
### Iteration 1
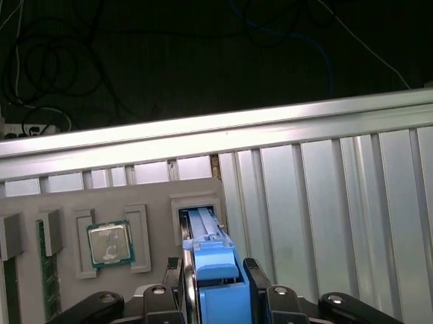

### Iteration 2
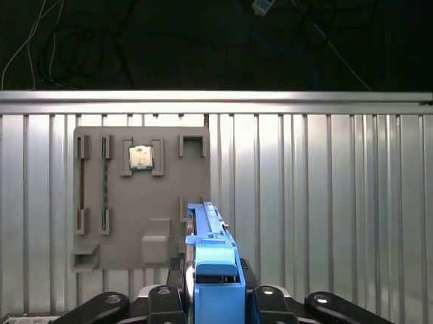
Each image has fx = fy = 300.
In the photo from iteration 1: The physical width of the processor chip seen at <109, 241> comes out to 37 mm.
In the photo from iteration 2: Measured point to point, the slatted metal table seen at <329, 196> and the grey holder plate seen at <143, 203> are 298 mm apart.
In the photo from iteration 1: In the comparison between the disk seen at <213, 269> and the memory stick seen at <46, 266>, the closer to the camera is the disk.
